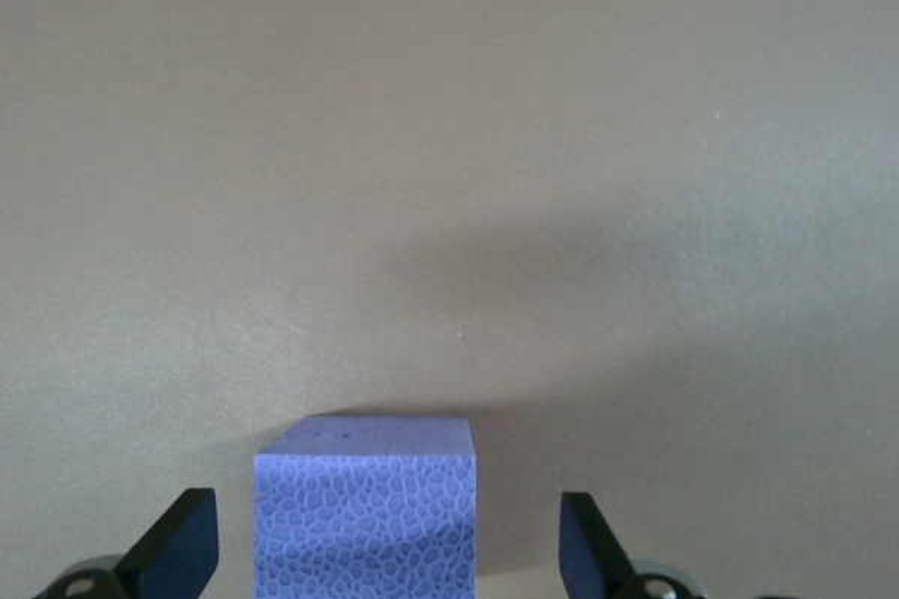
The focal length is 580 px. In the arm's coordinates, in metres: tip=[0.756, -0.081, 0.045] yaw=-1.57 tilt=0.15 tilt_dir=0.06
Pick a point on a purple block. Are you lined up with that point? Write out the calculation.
Purple block: at (364, 499)
Going straight down, the gripper lands at: (387, 523)
Offset right in the picture ≈ -0.005 m
Offset up in the picture ≈ 0.010 m
Picture right, in the arm's axes = (cos(yaw), sin(yaw)) = (cos(-1.57), sin(-1.57)) = (0.001, -1.000)
Picture up, in the arm's axes = (-sin(yaw), cos(yaw)) = (1.000, 0.001)
Move = offset right · picture right + offset up · picture up = -0.005 · (0.001, -1.000) + 0.010 · (1.000, 0.001) = (0.010, 0.005) m
New position = tip + move = (0.756, -0.081) + (0.010, 0.005) = (0.766, -0.076) m
Distance to move = √(0.010² + 0.005²) = 0.011 m
Lined up (within 0.02 m)? 0.011 < 0.02, so yes
